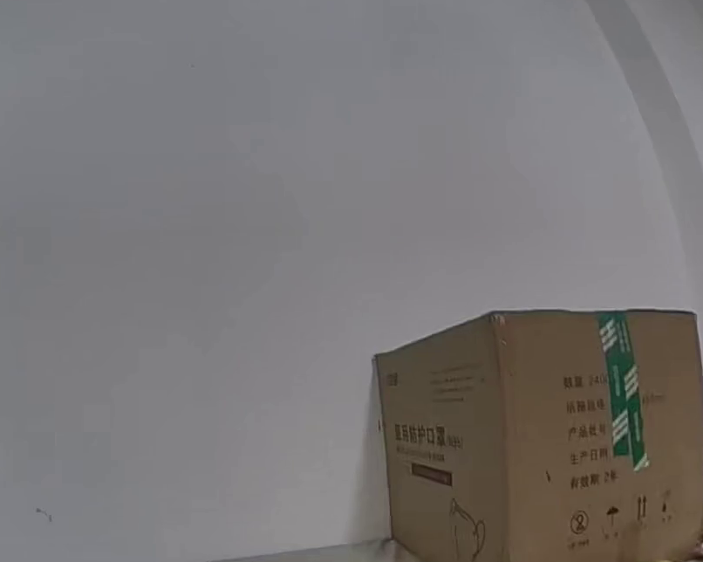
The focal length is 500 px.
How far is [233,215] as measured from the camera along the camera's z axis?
4.351 ft

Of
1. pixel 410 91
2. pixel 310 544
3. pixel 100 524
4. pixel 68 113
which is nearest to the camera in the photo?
pixel 100 524

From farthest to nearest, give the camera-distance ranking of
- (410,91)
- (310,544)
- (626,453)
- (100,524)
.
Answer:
1. (410,91)
2. (310,544)
3. (100,524)
4. (626,453)

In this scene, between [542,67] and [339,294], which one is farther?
[542,67]

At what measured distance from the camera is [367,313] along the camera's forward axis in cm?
135.6

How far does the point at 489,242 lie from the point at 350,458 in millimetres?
775

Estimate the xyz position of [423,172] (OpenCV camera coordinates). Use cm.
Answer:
(22.4, -33.4, 152.2)

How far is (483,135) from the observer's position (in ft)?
5.35

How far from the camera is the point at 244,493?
3.737 ft

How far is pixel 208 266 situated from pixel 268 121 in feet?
1.59

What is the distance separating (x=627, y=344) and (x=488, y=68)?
4.075 feet

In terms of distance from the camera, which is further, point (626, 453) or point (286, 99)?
point (286, 99)

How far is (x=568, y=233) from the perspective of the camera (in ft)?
5.35

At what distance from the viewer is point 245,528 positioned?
1114 millimetres

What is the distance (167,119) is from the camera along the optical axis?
4.456 ft

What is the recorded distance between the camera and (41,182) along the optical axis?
1212 millimetres

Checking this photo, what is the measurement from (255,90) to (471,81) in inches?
29.23

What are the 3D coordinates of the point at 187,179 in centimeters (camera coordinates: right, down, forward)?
(-43.0, -29.6, 132.2)

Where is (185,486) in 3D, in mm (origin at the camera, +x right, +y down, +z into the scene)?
(-407, 504, 1101)

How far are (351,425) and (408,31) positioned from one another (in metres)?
1.35

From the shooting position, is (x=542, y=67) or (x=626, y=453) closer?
(x=626, y=453)

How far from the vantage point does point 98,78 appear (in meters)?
1.35

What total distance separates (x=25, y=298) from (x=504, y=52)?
71.81 inches
